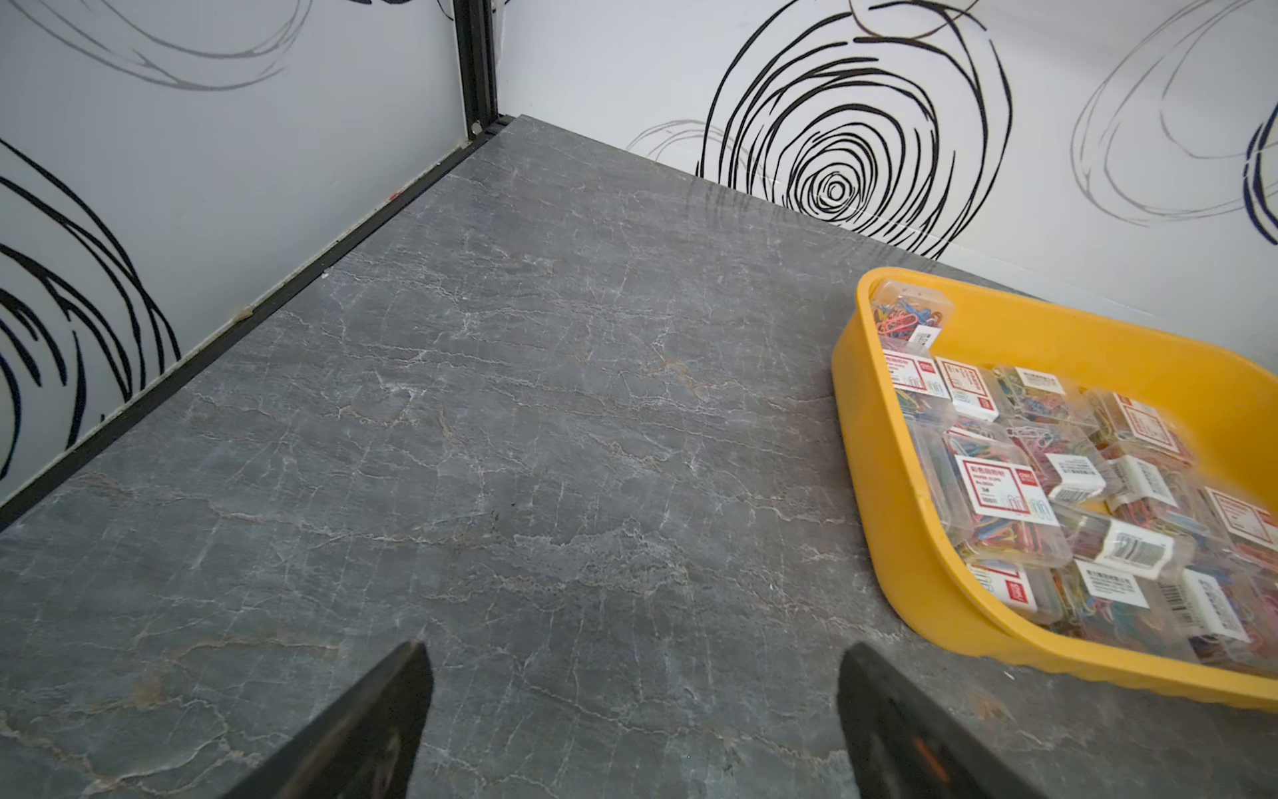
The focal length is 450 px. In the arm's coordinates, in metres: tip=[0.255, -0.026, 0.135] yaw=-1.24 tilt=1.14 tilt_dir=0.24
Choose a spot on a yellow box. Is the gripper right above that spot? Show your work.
Yellow box: pixel (920, 584)
Where the gripper would land: (575, 718)
Error right in the image: about 0.160 m
Error up in the image: about 0.050 m
Image right, in the arm's axes = (cos(yaw), sin(yaw)) = (cos(-1.24), sin(-1.24)) = (0.325, -0.946)
Image up, in the arm's axes = (-sin(yaw), cos(yaw)) = (0.946, 0.325)
Move = error right * image right + error up * image up = 0.160 * (0.325, -0.946) + 0.050 * (0.946, 0.325) = (0.099, -0.135) m
Goal = tip + move = (0.255, -0.026) + (0.099, -0.135) = (0.354, -0.161) m
Length of the move = sqrt(0.099^2 + (-0.135)^2) = 0.167 m
Lined up (within 0.02 m)? 0.167 >= 0.02, so no
